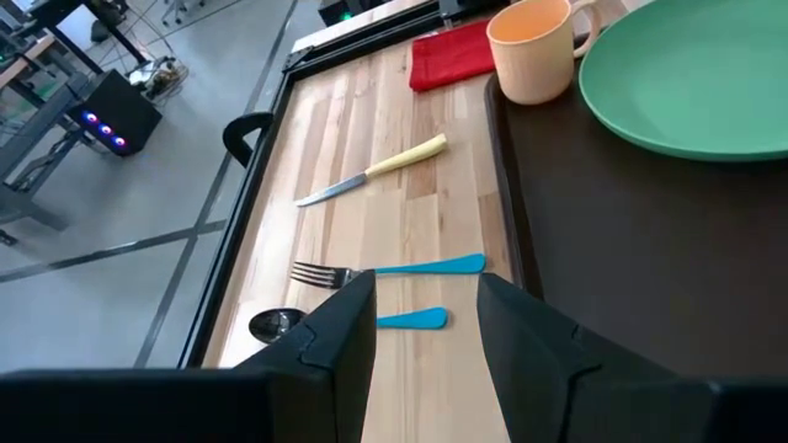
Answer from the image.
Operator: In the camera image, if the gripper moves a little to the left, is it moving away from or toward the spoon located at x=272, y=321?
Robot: Toward.
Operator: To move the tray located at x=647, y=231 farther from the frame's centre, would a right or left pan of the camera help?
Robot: Left.
